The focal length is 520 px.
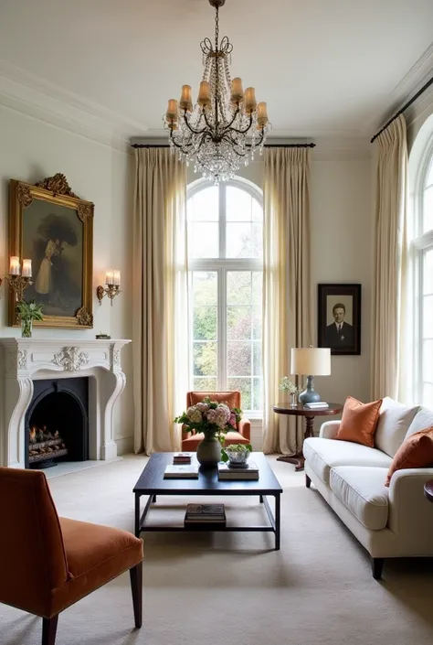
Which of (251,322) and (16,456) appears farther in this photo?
(251,322)

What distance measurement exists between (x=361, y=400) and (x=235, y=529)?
11.7 feet

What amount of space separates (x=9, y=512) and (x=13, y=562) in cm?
23

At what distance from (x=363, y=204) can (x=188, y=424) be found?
13.2ft

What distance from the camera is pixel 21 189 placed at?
523 cm

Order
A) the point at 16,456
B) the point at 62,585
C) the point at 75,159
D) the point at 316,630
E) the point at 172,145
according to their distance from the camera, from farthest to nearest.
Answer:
the point at 75,159 → the point at 16,456 → the point at 172,145 → the point at 316,630 → the point at 62,585

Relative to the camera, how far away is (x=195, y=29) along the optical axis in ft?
14.3

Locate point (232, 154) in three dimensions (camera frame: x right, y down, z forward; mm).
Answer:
(122, -1278, 3961)

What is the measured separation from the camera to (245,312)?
269 inches

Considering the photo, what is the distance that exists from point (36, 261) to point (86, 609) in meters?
3.67

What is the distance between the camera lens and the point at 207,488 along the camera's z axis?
11.8ft

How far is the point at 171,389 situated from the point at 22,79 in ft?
12.4

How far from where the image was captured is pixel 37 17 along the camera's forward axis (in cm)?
419

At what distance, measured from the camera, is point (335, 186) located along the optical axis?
668 cm

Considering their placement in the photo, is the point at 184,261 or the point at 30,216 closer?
the point at 30,216

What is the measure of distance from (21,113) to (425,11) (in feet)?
12.7

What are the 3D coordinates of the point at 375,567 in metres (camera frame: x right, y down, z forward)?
(0.95, 1.46, 3.10)

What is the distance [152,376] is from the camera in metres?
6.46

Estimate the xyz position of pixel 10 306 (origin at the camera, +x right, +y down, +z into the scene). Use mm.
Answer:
(-2025, -162, 5121)

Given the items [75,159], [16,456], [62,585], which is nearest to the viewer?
[62,585]

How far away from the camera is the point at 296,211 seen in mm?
6555

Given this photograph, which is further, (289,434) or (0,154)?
(289,434)

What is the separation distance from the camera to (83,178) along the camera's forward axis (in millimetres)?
6059
